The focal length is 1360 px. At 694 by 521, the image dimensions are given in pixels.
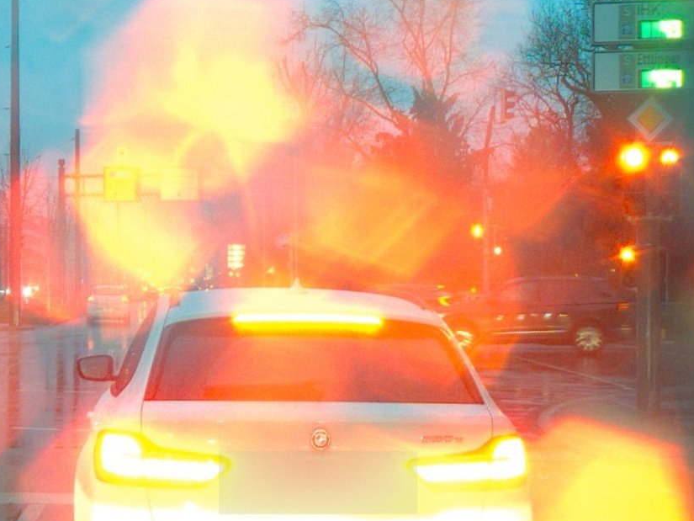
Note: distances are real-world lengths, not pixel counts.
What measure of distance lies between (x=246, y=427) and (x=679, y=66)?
511 inches

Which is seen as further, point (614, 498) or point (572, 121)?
point (572, 121)

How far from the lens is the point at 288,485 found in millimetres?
4844

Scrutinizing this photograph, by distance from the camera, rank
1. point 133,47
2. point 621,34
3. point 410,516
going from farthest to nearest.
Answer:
point 133,47, point 621,34, point 410,516

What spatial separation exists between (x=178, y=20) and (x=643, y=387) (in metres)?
65.0

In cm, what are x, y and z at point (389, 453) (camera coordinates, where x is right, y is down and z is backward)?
(15, 66, -490)

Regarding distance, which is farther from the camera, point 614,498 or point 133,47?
point 133,47

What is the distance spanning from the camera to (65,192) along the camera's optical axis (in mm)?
68135

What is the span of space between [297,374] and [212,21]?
6494cm

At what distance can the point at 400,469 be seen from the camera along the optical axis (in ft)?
15.9

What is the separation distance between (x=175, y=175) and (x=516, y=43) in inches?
2087

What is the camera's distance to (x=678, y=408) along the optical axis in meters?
4.92

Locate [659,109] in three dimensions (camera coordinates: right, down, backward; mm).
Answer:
(3763, -1737, -16911)

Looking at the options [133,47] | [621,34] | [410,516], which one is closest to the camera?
[410,516]

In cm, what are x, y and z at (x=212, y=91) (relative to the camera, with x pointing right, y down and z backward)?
(-684, -820, -6873)

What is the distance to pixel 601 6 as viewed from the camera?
16.8 meters

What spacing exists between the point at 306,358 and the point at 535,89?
41.2ft

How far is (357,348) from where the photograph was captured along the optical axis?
4947 mm

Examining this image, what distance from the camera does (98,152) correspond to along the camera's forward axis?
68148 millimetres

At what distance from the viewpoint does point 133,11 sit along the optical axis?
67.8 metres

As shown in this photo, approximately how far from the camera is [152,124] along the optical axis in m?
68.7

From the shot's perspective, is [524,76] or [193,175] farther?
[193,175]

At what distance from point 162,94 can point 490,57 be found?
174ft
